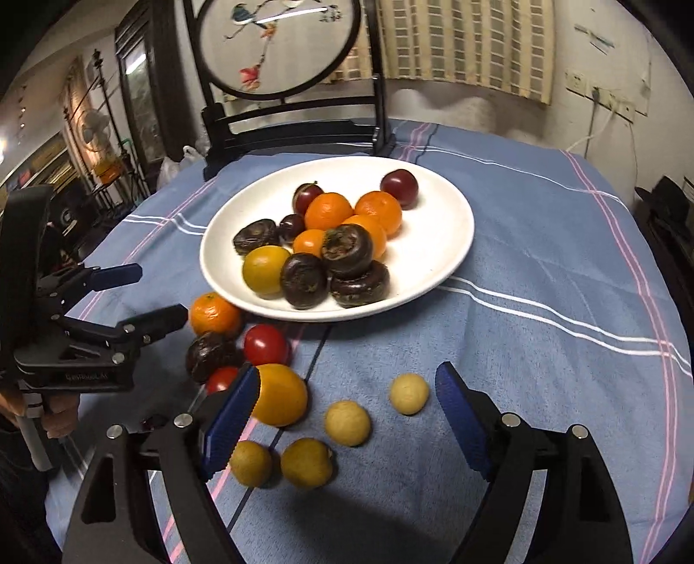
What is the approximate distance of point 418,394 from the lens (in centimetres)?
13.6

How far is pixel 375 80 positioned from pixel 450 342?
0.363 meters

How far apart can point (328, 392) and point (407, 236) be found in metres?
0.157

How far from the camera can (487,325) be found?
17.6 centimetres

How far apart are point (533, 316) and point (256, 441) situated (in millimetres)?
218

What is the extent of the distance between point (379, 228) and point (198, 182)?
437 mm

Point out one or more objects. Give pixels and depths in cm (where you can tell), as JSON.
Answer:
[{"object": "white plate", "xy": [438, 256]}, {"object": "red tomato", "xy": [266, 345], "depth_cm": 15.9}, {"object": "yellow-orange fruit", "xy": [280, 395], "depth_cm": 13.1}, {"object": "round embroidered screen", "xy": [282, 48]}]

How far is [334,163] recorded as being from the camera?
316 millimetres

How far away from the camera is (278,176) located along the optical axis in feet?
1.005

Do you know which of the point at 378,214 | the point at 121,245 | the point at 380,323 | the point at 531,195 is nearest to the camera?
the point at 380,323

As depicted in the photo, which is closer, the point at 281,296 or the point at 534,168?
the point at 281,296

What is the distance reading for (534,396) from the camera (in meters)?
0.135

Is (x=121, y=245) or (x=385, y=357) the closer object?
(x=385, y=357)

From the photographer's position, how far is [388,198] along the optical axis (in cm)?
22.2

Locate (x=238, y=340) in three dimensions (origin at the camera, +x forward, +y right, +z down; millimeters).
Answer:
(190, -84, 35)

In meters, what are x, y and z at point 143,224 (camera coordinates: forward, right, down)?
(0.355, -0.360, -0.125)

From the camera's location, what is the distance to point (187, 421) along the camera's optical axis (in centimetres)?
6.7

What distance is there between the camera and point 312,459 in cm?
11.5
